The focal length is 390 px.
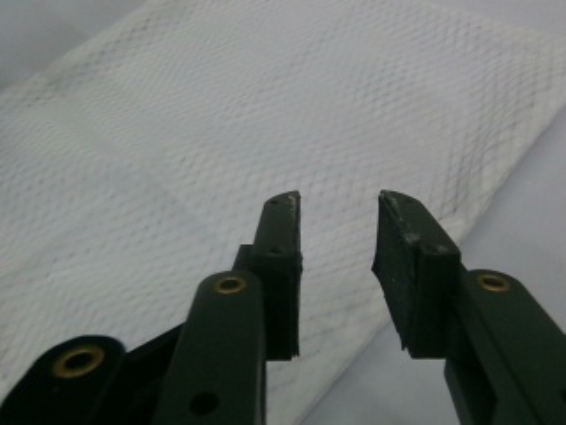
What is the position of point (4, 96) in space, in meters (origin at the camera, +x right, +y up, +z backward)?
(-0.201, 0.084, -0.296)

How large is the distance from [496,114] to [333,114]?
86mm

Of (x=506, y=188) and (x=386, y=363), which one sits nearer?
(x=386, y=363)

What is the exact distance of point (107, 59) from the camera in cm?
29.3

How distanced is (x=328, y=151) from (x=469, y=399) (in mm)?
154

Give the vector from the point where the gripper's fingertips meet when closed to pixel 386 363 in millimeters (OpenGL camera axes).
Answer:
(21, -52, -34)

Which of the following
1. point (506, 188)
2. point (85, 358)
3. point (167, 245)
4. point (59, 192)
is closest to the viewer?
point (85, 358)

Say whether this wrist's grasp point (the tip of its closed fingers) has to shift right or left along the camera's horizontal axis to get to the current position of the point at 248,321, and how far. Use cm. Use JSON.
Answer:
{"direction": "left", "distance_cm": 2.4}

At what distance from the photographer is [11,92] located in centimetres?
29.7

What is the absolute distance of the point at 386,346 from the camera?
0.487 feet

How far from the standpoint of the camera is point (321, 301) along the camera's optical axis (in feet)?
0.533

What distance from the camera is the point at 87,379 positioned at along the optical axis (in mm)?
54

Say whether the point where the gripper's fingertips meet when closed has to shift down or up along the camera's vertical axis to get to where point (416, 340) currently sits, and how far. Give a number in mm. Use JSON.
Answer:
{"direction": "down", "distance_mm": 20}

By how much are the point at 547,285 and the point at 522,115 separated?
0.297 feet

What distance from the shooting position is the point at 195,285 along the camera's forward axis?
181mm

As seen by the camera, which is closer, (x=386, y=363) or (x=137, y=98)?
(x=386, y=363)

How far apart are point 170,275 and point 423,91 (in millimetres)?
166

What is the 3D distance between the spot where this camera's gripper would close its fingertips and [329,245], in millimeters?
65

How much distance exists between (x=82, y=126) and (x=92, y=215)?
0.075 metres

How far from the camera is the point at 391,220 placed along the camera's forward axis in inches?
3.47

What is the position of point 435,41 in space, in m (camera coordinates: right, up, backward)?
(0.094, 0.105, -0.227)

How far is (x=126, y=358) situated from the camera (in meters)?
0.061

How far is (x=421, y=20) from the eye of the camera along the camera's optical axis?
0.788 feet

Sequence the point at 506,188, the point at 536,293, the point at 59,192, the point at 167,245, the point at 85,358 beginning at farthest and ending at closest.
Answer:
the point at 59,192 > the point at 167,245 > the point at 506,188 > the point at 536,293 > the point at 85,358

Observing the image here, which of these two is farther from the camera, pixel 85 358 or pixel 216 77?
pixel 216 77

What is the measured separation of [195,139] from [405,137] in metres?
0.120

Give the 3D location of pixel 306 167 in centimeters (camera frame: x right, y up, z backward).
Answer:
(1.3, 2.4, -20.1)
